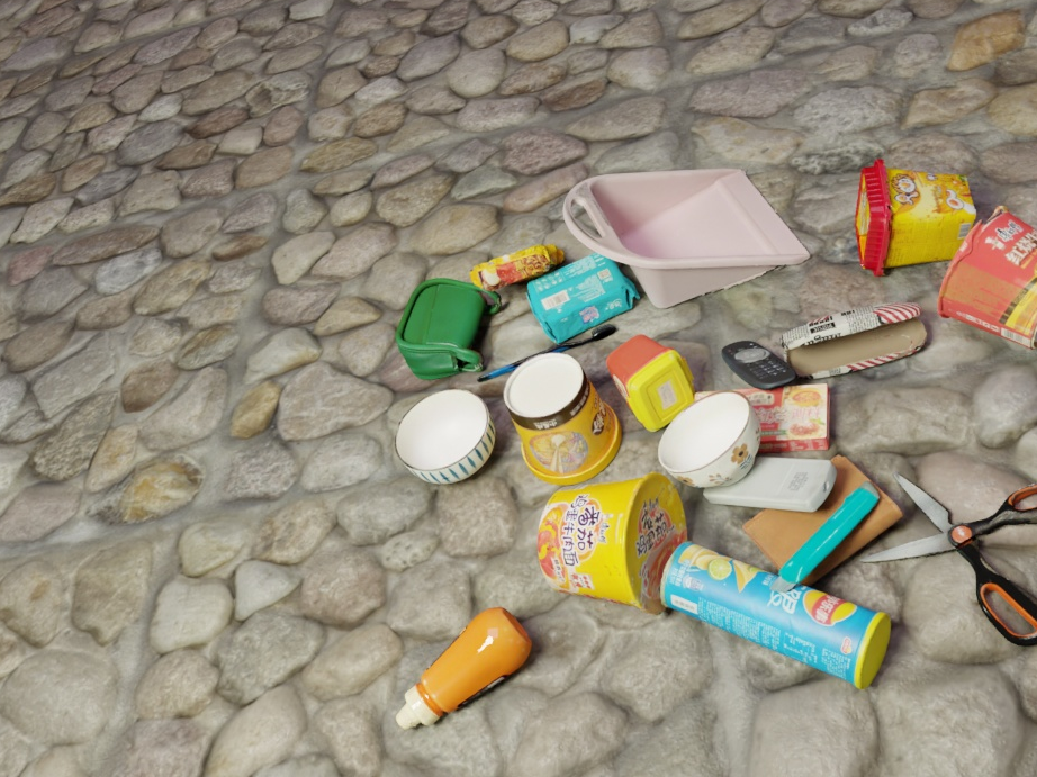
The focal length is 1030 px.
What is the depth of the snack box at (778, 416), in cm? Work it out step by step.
Opposite edges: (735, 392), (829, 392)
True span ≈ 10.4 cm
Span in pixels = 829 - 735 = 94 px
Distance from the camera = focal length * true span / span in pixels = 1030 * 10.4 / 94 = 114.0 cm
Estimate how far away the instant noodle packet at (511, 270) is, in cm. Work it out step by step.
Opposite edges: (471, 282), (563, 253)
True span ≈ 12.8 cm
Span in pixels = sqrt((563 - 471)^2 + (282 - 253)^2) = 96 px
Distance from the camera = focal length * true span / span in pixels = 1030 * 12.8 / 96 = 137.3 cm
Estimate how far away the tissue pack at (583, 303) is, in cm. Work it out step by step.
Opposite edges: (538, 322), (628, 278)
True span ≈ 13.0 cm
Span in pixels = sqrt((628 - 538)^2 + (322 - 278)^2) = 100 px
Distance from the camera = focal length * true span / span in pixels = 1030 * 13.0 / 100 = 133.9 cm
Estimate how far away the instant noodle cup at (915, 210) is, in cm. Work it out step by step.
Opposite edges: (855, 217), (976, 217)
True span ≈ 14.5 cm
Span in pixels = 976 - 855 = 121 px
Distance from the camera = focal length * true span / span in pixels = 1030 * 14.5 / 121 = 123.4 cm
